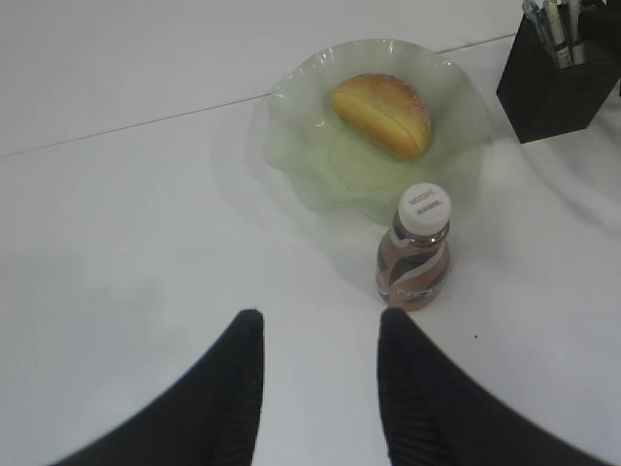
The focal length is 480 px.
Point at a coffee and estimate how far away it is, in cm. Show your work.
Position in the image: (415, 249)
Edges: (378, 247), (448, 247)
Apparent span = 448 - 378 = 70 px
True span: about 5.2 cm
Depth = focal length * true span / apparent span = 480 * 5.2 / 70 = 35.7 cm
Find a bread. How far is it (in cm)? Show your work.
Position in the image: (381, 112)
Edges: (344, 81), (430, 142)
Apparent span = sqrt((430 - 344)^2 + (142 - 81)^2) = 105 px
True span: about 11.1 cm
Depth = focal length * true span / apparent span = 480 * 11.1 / 105 = 50.7 cm
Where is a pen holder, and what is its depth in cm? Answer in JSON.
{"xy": [553, 89], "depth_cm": 42.9}
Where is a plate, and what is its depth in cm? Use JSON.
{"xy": [291, 146], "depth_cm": 49.3}
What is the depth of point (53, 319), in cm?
46.9
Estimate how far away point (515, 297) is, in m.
0.433
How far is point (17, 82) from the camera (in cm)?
61.7
